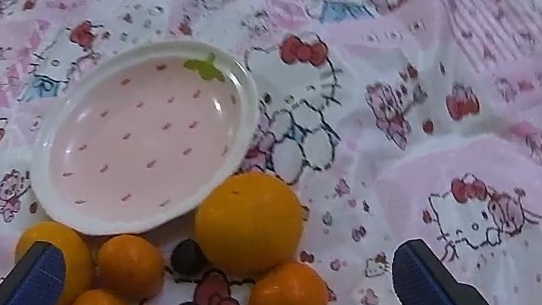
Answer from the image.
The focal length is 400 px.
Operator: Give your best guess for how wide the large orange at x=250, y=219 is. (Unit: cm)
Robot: about 6.2 cm
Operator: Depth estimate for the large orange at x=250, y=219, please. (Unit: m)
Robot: about 0.214 m
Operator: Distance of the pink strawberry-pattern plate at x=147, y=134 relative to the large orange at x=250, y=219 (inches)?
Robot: about 6.1 in
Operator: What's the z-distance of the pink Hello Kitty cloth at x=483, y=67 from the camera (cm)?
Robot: about 27.1 cm
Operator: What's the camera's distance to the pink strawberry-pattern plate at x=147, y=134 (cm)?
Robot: about 33.8 cm
